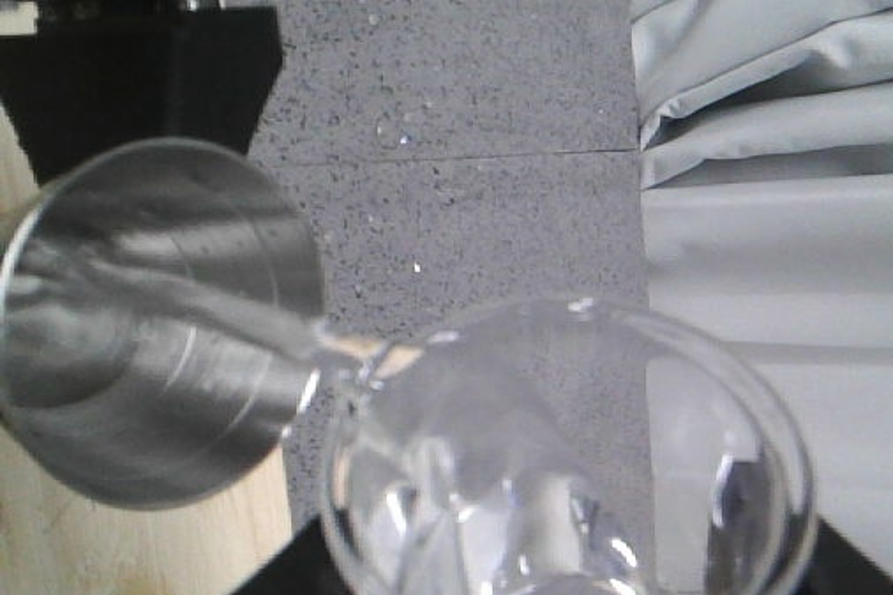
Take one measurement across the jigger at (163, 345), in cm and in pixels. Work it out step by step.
Physical span ~ 4.4 cm
Edge pixels: (163, 140), (163, 509)
Span in pixels = 509 - 140 = 369 px
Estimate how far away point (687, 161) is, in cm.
55.9
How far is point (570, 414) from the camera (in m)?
0.108
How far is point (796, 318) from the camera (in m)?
0.570
